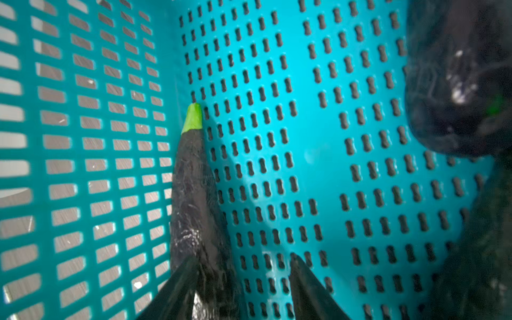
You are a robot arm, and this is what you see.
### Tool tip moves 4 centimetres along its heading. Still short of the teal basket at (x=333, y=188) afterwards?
No.

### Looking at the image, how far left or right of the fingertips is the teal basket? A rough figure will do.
5 centimetres right.

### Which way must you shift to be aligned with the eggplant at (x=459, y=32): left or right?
Right, that's it.

